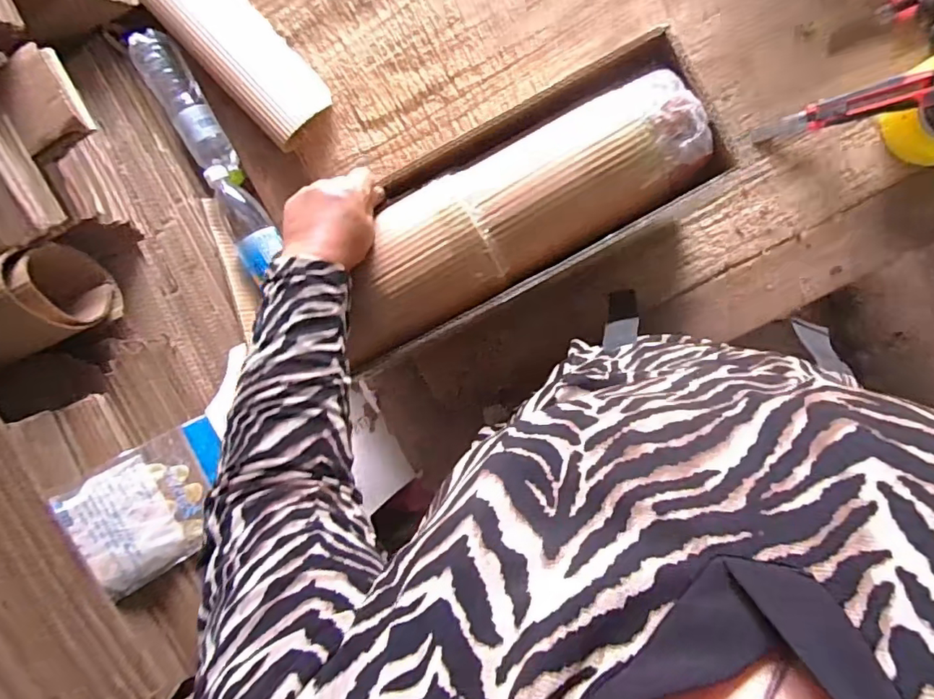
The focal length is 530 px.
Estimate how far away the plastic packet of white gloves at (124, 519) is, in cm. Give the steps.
Edges: (63, 533), (217, 437)
Actual size ~ 19.8 cm
Apparent size = sqrt((217 - 63)**2 + (533 - 437)**2) = 181 px
Distance = focal length * actual size / apparent size = 530 * 19.8 / 181 = 58.0 cm
